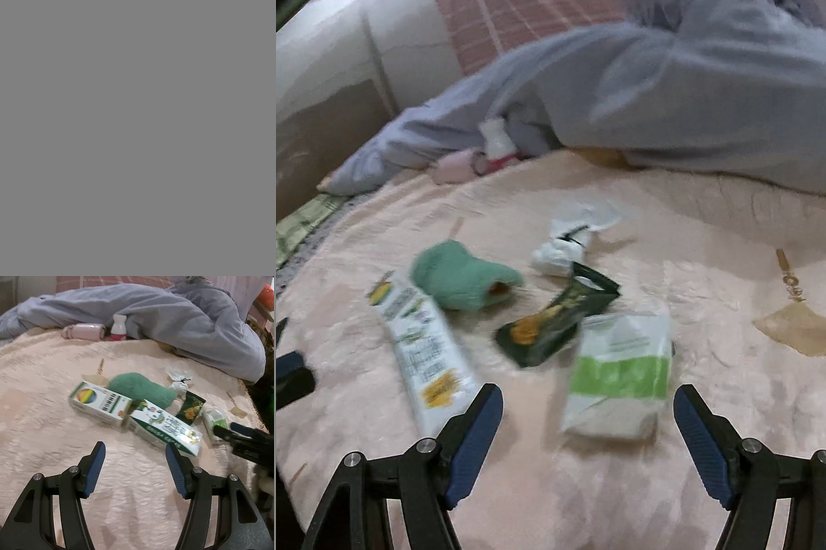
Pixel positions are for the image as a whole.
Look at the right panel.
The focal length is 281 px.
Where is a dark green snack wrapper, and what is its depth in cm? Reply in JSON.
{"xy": [554, 326], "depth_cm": 18.0}
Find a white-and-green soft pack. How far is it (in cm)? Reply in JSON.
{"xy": [622, 375], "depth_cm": 14.6}
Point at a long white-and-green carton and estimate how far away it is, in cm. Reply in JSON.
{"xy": [423, 344], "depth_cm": 17.2}
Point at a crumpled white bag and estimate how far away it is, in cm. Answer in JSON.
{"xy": [563, 248], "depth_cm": 22.2}
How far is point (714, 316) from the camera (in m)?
0.171
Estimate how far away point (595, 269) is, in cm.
23.1
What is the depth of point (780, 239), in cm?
18.9
